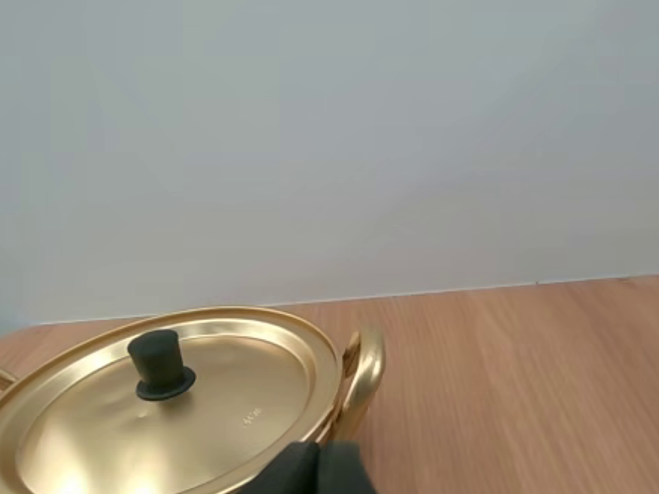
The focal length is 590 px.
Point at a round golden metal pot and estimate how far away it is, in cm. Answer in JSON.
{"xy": [72, 461], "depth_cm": 23.9}
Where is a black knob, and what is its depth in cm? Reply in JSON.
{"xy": [167, 379], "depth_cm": 26.2}
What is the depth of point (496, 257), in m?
0.487
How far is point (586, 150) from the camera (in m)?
0.444
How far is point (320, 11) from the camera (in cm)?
39.2
